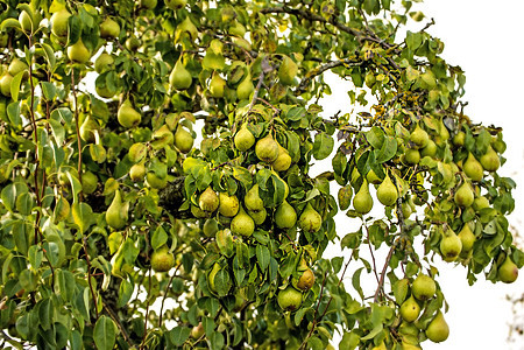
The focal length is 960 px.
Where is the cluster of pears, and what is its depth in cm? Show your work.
Position in the image: (416, 308)
Edge pixels: (416, 278), (430, 340)
Apparent span = sqrt((430 - 416)^2 + (340 - 278)^2) = 64 px
Physical span ≈ 14.3 cm
Distance from the camera = focal length * physical span / apparent span = 960 * 14.3 / 64 = 214.5 cm
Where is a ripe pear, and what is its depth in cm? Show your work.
Position in the image: (118, 212)
Edge pixels: (115, 229), (119, 190)
Apparent span = sqrt((119 - 115)^2 + (229 - 190)^2) = 39 px
Physical span ≈ 9.7 cm
Distance from the camera = focal length * physical span / apparent span = 960 * 9.7 / 39 = 238.8 cm
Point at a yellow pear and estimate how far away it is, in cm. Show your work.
Position in the image: (362, 200)
Edge pixels: (361, 212), (365, 180)
Apparent span = sqrt((365 - 361)^2 + (212 - 180)^2) = 32 px
Physical span ≈ 7.2 cm
Distance from the camera = focal length * physical span / apparent span = 960 * 7.2 / 32 = 216.0 cm
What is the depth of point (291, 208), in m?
2.019
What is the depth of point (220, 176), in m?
1.931
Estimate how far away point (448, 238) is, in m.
2.258
